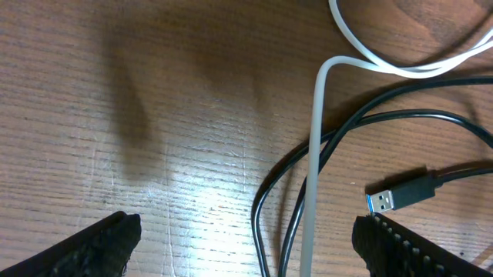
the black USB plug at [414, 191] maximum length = 4.6 cm
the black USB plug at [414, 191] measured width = 1.4 cm
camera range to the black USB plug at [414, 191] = 14.2 cm
